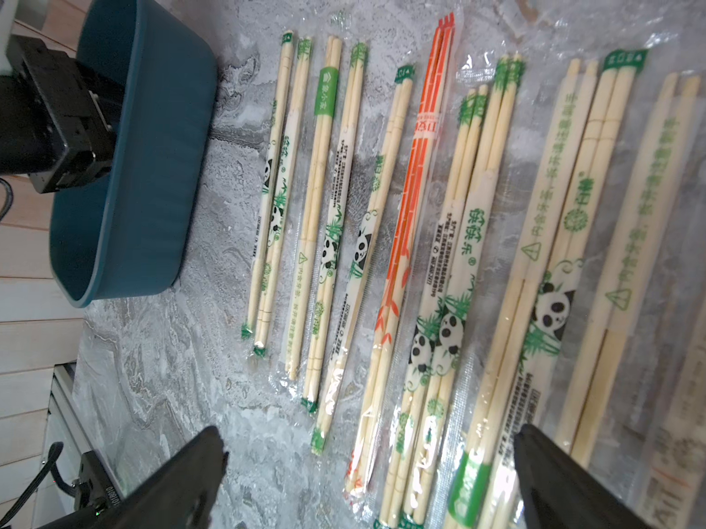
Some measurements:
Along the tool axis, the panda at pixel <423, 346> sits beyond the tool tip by 52 millimeters.
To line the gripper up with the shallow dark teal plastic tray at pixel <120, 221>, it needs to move 189 millimeters to the left.
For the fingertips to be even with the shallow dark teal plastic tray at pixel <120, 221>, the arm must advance 154 millimeters.
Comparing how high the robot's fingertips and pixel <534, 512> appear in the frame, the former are higher.
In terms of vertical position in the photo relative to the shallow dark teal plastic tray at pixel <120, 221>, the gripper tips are further down.
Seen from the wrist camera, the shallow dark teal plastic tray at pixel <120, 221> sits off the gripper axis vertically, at 17 millimeters up.
